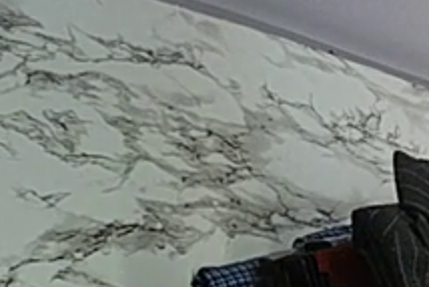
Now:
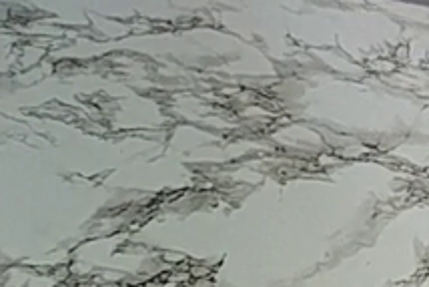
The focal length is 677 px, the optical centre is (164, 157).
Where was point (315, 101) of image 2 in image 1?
[278, 158]
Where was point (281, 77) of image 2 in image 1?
[250, 128]
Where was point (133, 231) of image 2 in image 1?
[76, 260]
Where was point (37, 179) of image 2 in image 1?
out of view
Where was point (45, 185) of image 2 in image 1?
out of view
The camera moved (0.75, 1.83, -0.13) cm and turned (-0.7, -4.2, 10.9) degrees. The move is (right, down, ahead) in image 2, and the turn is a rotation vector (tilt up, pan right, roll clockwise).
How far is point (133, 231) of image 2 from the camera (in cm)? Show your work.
In image 1: (76, 260)
Lens distortion: small
With the camera's turn undone = (76, 260) rotated by (0.7, 4.2, -10.9) degrees = (146, 261)
Parallax in y = 261 − 231 = 30 px
Pixels from centre = 261 − 157 = 104 px
Depth = (focal length × move down − pixels from centre × move ahead) ÷ parallax = (677 × 1.83 − 104 × (-0.13)) ÷ 30 = (1238.91 − (-13.52)) ÷ 30 = 1252.43 ÷ 30 = 41.7 cm
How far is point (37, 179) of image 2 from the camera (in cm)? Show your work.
In image 1: out of view, so can't triangulate
Depth ≈ 41.5 cm
